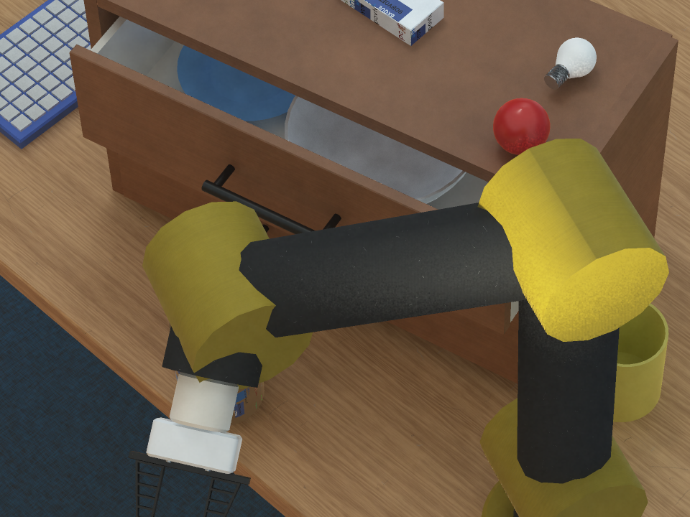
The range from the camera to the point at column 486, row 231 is 2.02 meters.
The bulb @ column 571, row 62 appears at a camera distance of 2.32 meters.
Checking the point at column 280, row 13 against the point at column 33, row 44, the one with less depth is the point at column 280, row 13.
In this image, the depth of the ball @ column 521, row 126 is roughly 2.26 meters.
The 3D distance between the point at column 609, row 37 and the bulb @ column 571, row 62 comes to 0.07 meters.
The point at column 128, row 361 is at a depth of 2.54 meters.
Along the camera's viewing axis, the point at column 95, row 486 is 3.25 meters out.
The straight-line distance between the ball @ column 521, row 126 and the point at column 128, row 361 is 0.51 meters.
